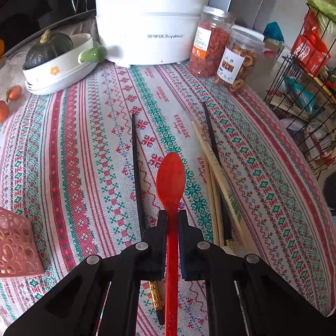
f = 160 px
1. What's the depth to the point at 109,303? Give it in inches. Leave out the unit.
1.5
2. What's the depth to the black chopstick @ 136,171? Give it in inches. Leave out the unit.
6.7
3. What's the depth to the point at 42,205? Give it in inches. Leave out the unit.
5.5
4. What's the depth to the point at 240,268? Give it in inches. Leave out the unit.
2.3
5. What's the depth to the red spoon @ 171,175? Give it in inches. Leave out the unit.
5.3
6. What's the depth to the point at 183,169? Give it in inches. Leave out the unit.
5.5
